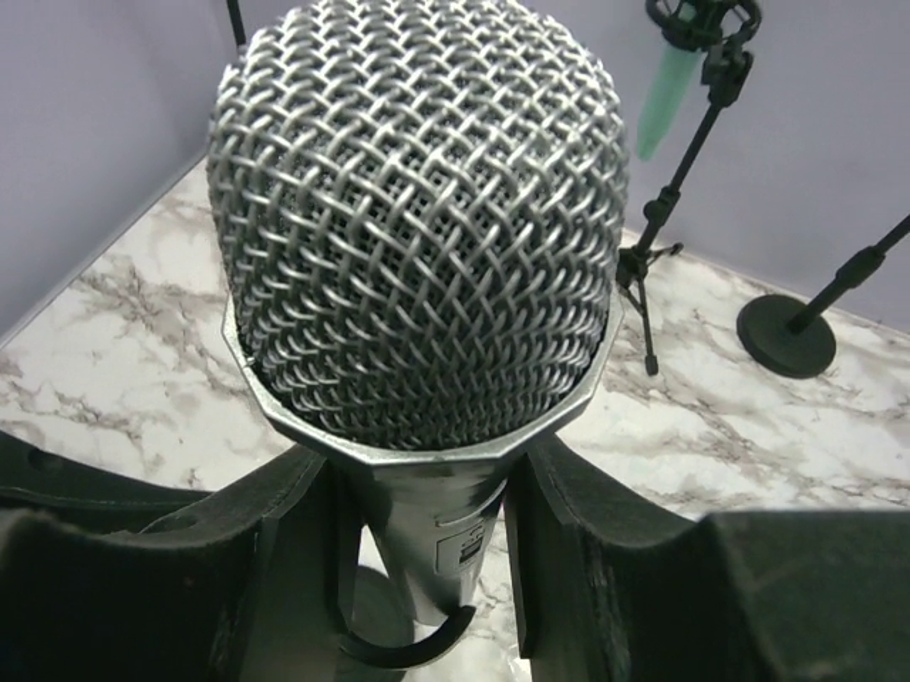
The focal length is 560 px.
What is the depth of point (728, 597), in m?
0.032
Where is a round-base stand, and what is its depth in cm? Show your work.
Position in the image: (798, 355)
Opposite edges: (745, 305), (827, 368)
Size in pixels = √((827 − 745)² + (368 − 305)²) = 103 px
Actual size ≈ 11.0 cm
Depth = focal length × actual size ÷ size in pixels = 560 × 11.0 ÷ 103 = 59.8 cm
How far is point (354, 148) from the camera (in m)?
0.061
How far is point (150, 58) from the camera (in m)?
0.646
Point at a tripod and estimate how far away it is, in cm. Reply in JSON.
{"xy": [728, 63], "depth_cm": 41.3}
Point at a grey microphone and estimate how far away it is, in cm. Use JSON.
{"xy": [418, 157], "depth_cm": 6.1}
